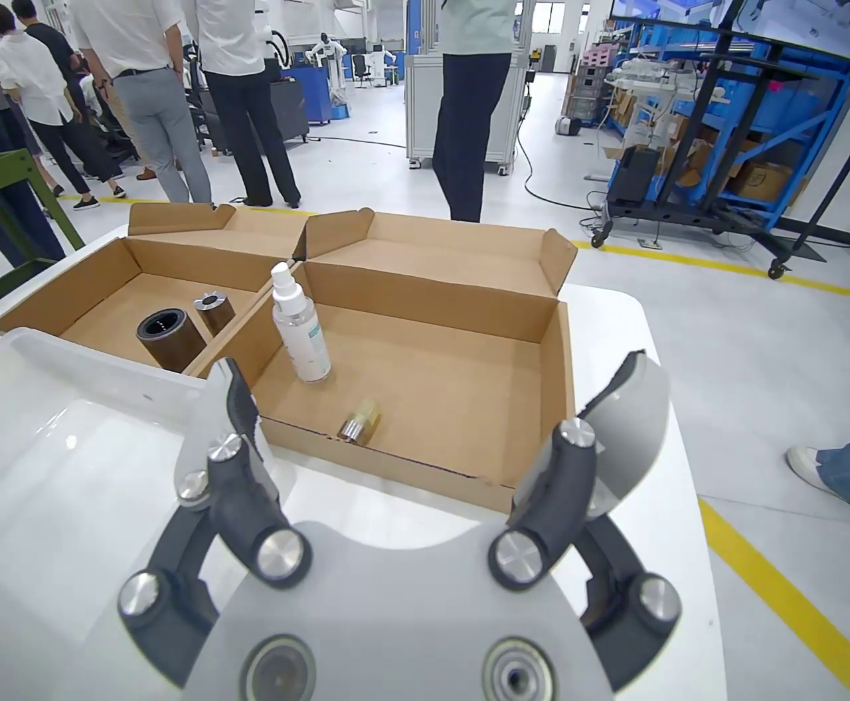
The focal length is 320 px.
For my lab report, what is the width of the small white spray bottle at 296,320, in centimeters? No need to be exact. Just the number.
4
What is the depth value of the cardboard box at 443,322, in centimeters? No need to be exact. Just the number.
41
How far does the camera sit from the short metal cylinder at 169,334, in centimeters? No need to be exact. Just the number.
32
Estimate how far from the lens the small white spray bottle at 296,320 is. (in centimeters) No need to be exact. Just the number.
29
